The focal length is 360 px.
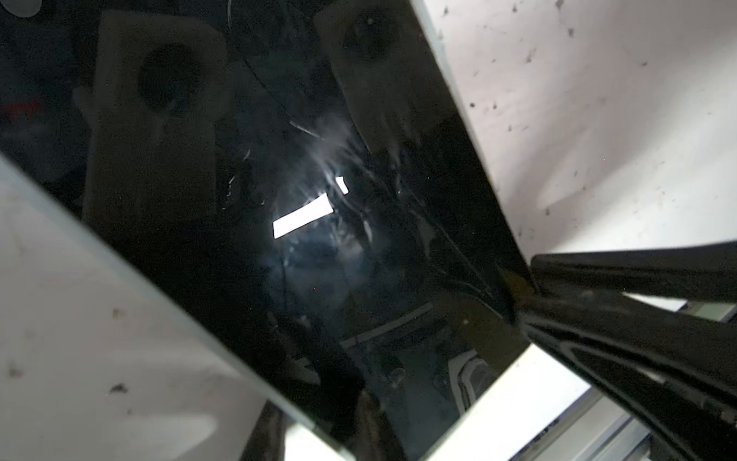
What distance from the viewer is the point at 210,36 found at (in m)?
0.057

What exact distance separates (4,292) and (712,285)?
0.142 metres

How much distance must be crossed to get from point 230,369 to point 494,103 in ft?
0.312

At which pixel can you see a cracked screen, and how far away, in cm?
(251,168), 6.8 cm

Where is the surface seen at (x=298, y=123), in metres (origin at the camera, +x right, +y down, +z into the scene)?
(-0.014, -0.020, 0.070)

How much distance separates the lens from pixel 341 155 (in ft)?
0.254

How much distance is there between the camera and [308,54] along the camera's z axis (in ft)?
0.219

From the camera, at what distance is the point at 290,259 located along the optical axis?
0.257ft

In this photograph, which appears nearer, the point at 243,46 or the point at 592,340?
the point at 243,46

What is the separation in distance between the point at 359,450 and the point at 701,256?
0.087m

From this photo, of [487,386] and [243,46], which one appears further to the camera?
[487,386]

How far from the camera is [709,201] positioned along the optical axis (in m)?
0.198

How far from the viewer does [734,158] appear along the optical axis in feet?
0.652

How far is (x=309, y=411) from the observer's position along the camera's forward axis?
0.308 feet

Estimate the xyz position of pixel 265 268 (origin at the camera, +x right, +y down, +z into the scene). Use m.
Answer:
(-0.022, 0.007, 0.076)

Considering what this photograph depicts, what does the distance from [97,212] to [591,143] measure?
0.480 feet

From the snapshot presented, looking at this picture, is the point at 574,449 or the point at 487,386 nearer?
the point at 487,386

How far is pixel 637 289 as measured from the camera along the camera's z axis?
10.2 cm
